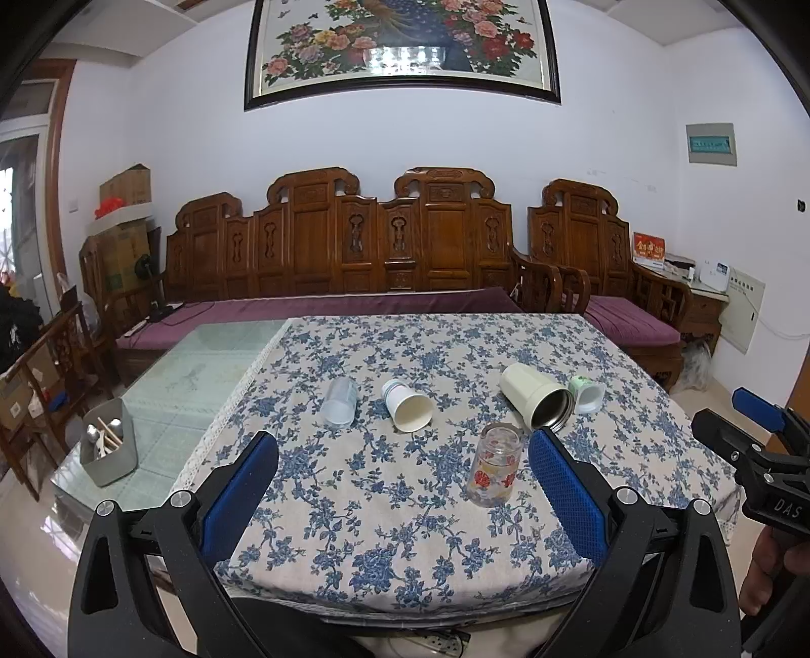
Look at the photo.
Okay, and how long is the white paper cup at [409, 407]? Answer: 0.094 m
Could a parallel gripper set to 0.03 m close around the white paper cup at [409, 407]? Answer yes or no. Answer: No
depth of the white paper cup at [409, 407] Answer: 0.494 m
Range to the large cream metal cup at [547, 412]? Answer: 0.500 m
